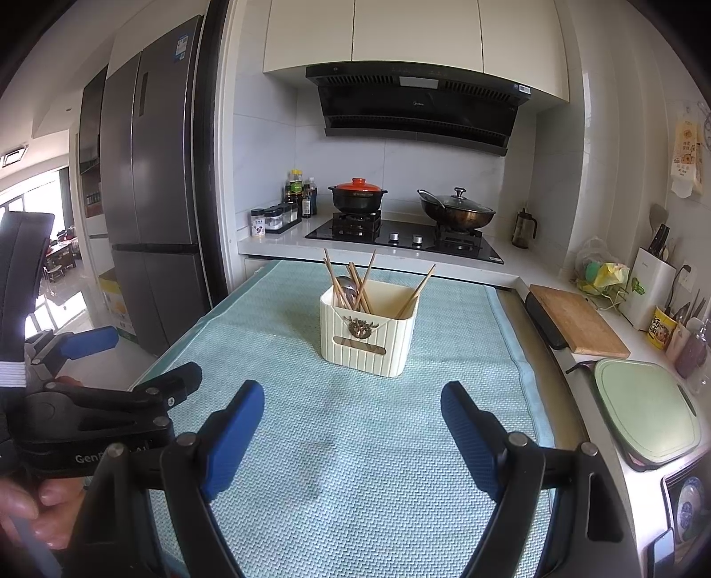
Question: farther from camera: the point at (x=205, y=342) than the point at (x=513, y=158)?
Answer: No.

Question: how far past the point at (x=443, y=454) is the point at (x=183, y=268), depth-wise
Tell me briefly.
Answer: 68.5 cm.

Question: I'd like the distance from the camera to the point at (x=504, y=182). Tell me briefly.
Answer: Roughly 112.8 cm.

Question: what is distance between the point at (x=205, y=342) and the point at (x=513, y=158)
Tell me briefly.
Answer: Looks like 150.2 cm.

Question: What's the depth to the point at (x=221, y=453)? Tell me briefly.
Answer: About 6.8 cm from the camera.

